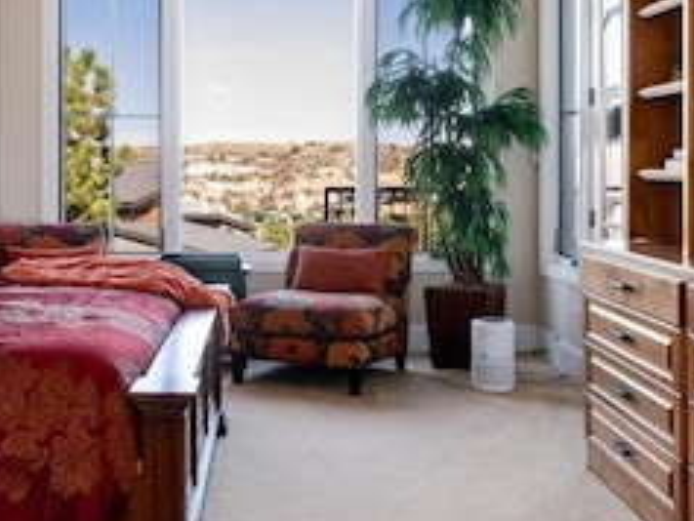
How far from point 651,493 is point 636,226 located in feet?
3.55

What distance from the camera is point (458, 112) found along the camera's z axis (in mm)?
5532

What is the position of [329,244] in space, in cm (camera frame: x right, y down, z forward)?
(-11, -10, 559)

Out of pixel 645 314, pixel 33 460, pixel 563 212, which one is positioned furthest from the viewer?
pixel 563 212

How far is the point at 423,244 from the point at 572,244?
897mm

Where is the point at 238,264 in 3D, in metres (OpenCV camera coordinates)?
(-0.63, 0.02, 5.65)

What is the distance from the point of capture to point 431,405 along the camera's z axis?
4.83m

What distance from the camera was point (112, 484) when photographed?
7.71 ft

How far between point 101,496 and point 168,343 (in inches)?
27.4

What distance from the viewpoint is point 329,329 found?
500 cm

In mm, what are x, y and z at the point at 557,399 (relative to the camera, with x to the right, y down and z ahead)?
(1018, 666, 5019)

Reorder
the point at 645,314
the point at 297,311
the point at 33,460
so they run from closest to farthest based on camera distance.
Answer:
1. the point at 33,460
2. the point at 645,314
3. the point at 297,311

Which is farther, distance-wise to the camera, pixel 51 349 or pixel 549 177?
pixel 549 177

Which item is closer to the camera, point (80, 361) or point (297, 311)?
point (80, 361)

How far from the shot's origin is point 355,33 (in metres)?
6.17

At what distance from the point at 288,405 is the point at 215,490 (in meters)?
1.26

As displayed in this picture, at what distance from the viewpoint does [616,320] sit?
136 inches

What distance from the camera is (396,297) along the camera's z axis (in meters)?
5.40

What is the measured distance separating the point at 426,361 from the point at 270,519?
273 cm

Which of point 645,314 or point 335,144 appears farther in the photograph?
point 335,144

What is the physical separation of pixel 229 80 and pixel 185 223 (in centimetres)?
96

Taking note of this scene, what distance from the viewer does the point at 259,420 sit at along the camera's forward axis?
4481 millimetres

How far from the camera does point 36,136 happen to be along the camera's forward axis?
595 cm
